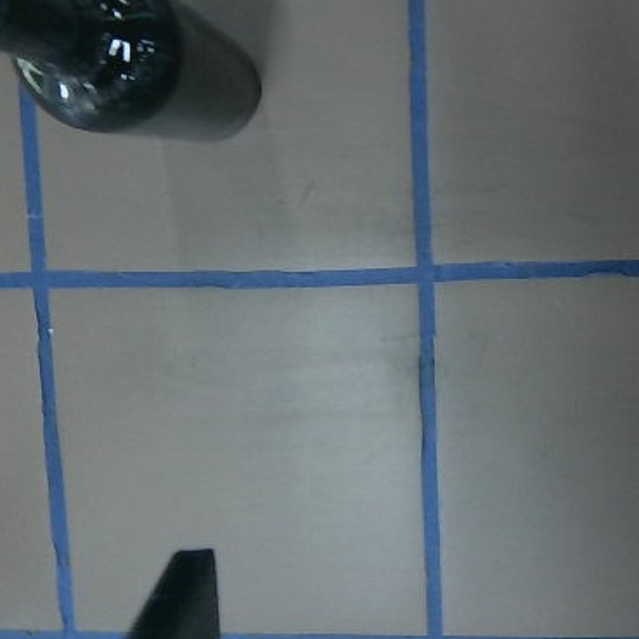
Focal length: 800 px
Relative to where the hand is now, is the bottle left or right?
Left
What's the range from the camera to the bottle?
Approx. 30.3 centimeters
